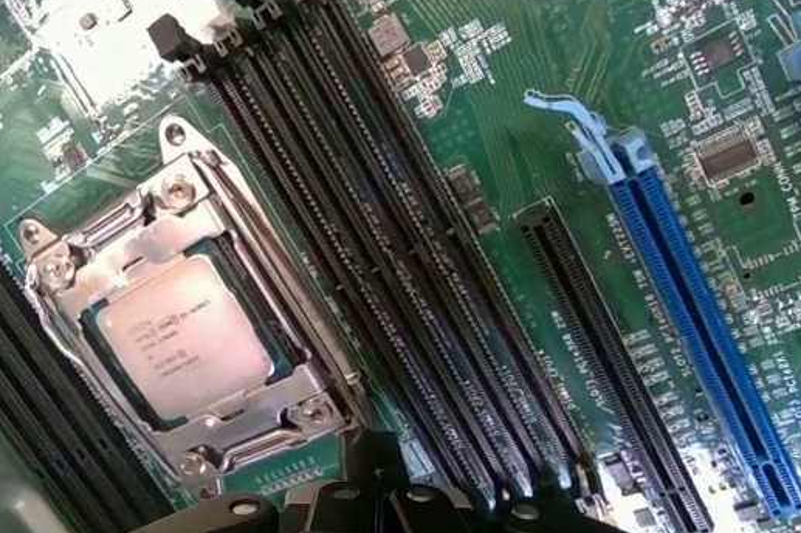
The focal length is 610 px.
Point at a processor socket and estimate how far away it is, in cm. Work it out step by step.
Pixel: (175, 299)
Edge pixels: (114, 204), (269, 456)
Apparent size = √((269 - 114)² + (456 - 204)²) = 296 px
Physical size ≈ 8.3 cm
Depth = focal length × physical size / apparent size = 610 × 8.3 / 296 = 17.1 cm
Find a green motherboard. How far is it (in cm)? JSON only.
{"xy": [28, 92], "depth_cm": 16.3}
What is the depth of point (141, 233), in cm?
16.0
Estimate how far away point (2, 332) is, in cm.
18.8
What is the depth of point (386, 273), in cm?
15.0
